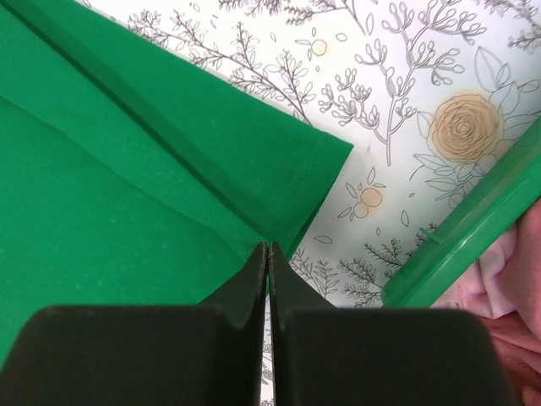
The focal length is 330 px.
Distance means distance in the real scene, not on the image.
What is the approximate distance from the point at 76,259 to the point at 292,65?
0.194 metres

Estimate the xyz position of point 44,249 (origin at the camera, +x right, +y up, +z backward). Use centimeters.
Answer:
(-16.0, -3.1, -23.3)

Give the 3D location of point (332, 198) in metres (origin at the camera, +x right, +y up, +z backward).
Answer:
(0.038, 0.005, -0.206)

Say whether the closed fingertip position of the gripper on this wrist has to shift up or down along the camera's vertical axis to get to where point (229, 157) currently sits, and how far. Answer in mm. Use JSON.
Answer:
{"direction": "up", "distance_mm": 49}

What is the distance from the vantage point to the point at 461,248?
0.464 ft

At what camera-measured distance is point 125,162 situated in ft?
0.700

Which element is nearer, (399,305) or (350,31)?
(399,305)

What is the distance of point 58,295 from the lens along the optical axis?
237mm

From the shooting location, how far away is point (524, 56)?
18.1 cm

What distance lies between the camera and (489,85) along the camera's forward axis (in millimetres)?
185

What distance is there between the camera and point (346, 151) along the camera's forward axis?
7.77 inches

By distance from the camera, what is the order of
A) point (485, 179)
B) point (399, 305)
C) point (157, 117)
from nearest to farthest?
point (399, 305), point (485, 179), point (157, 117)

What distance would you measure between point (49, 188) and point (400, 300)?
9.07 inches

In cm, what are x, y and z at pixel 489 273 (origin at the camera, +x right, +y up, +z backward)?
(10.6, -3.2, -16.0)

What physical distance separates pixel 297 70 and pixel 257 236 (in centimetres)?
10.3

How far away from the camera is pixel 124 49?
0.203 m

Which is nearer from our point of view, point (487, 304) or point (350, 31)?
point (487, 304)

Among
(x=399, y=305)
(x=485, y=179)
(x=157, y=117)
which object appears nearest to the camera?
(x=399, y=305)

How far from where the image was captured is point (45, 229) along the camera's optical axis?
0.755ft

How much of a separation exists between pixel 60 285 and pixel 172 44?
0.602 ft

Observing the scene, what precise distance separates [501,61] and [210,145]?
0.173 meters

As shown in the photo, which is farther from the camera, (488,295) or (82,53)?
(82,53)

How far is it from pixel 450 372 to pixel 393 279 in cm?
18.7

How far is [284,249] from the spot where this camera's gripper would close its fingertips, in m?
0.062

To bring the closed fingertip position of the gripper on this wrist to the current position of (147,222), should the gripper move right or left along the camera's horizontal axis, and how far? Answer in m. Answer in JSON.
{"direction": "left", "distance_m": 0.081}

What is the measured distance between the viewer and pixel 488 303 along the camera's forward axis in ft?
0.551

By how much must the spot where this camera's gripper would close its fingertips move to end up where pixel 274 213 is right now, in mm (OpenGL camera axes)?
(4, 15, -57)
